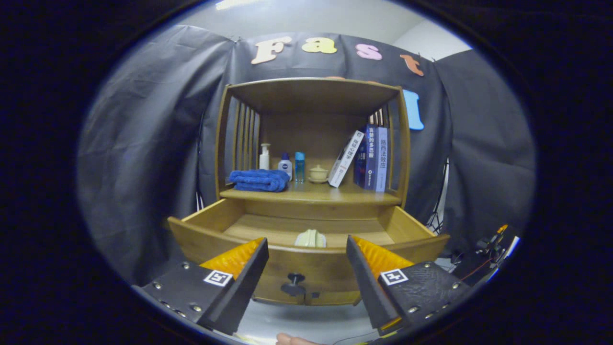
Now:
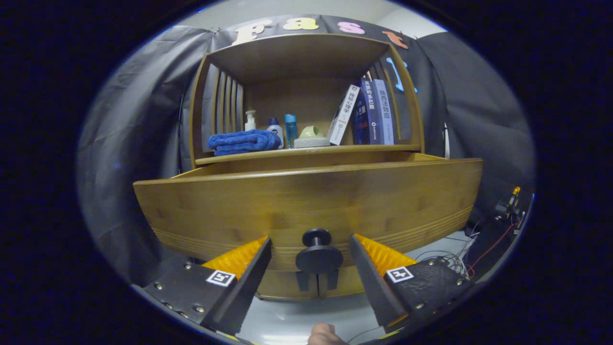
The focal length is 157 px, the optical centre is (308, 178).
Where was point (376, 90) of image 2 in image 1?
[378, 139]
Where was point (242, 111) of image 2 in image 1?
[258, 139]
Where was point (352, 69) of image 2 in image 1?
[361, 108]
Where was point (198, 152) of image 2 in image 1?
[221, 183]
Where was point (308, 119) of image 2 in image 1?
[315, 155]
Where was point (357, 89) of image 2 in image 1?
[361, 135]
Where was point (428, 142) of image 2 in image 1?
[426, 177]
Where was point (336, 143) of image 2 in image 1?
[335, 185]
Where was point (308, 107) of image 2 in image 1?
[317, 142]
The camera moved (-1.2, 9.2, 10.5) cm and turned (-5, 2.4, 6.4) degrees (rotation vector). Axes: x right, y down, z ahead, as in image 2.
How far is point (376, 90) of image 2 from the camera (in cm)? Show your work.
Same point in image 1: (378, 139)
Lens distortion: too large to triangulate
Depth by eye ≈ 38.9 cm
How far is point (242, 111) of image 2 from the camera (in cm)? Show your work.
Same point in image 1: (258, 139)
Lens distortion: too large to triangulate
Depth by eye ≈ 56.6 cm
